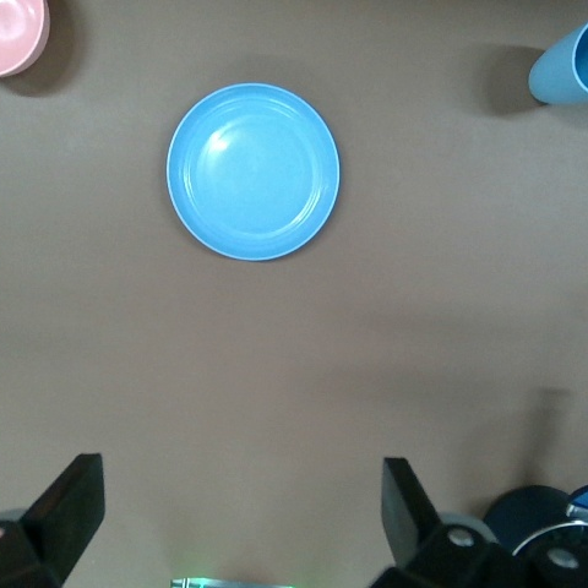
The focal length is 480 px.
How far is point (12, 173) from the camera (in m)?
0.56
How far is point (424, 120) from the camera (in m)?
0.56
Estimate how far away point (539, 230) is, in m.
0.59
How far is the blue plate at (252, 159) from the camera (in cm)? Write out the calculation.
Actual size ≈ 20.0 cm
Opposite edges: (252, 83), (252, 260)
Size in the image = 260 - 83 = 177 px
Depth = focal length * actual size / size in the image = 480 * 20.0 / 177 = 54.2 cm
